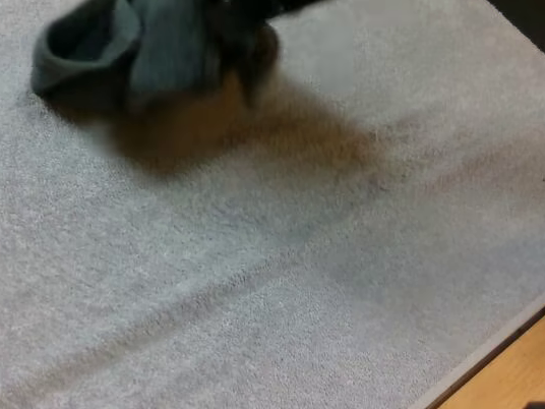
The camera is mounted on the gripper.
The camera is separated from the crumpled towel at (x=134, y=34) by 42.0 cm.
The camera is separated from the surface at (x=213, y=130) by 49.1 cm.
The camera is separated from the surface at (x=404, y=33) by 60.8 cm.
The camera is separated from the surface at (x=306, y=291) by 43.4 cm.
